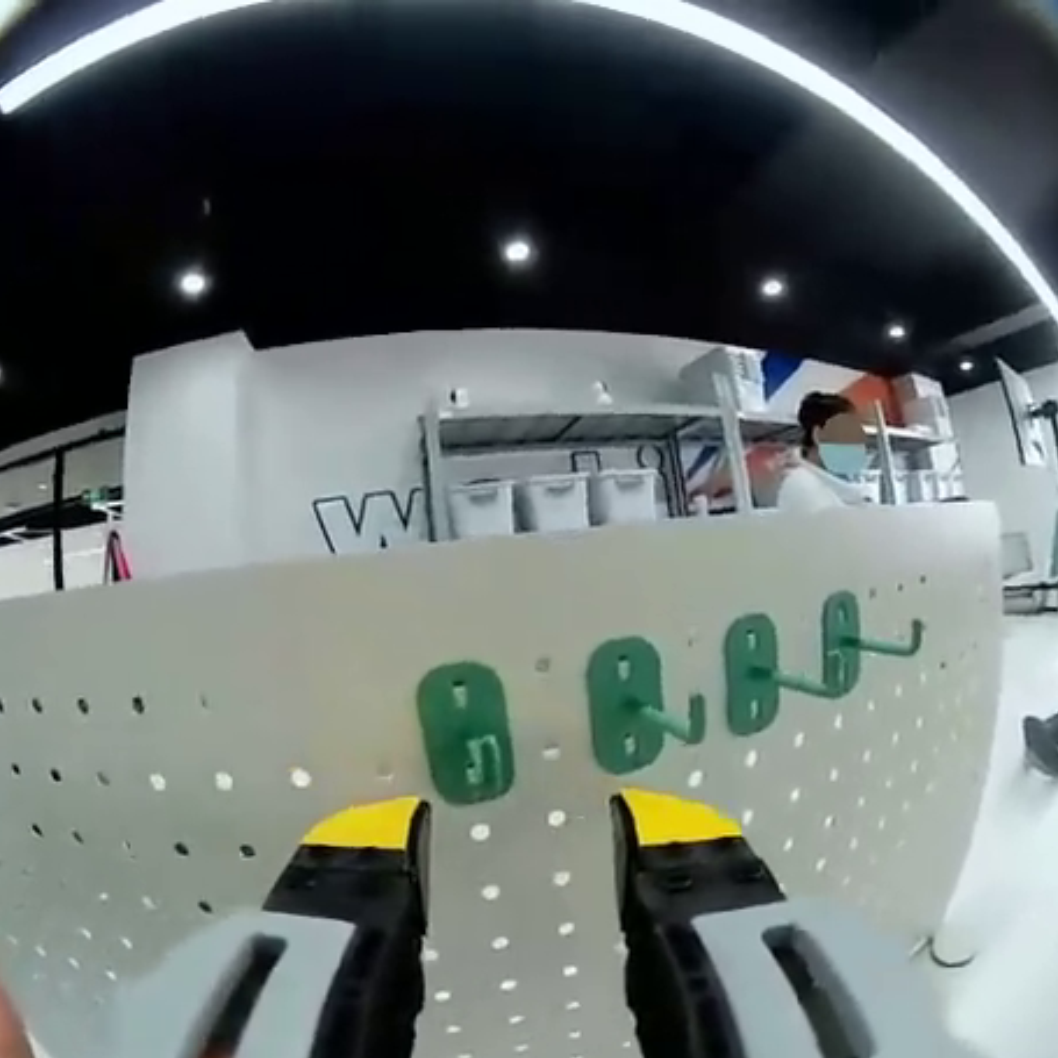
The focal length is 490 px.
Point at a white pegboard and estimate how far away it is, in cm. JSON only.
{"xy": [103, 721], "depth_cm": 11.3}
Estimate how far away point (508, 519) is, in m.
2.080
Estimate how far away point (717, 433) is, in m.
2.750
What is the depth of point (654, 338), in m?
2.942
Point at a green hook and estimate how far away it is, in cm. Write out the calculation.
Pixel: (466, 731)
Opposite edges: (422, 740), (509, 724)
Span in the image = √((509 − 422)² + (740 − 724)²) = 88 px
True span ≈ 2.6 cm
Depth = focal length × true span / span in the image = 490 × 2.6 / 88 = 14.5 cm
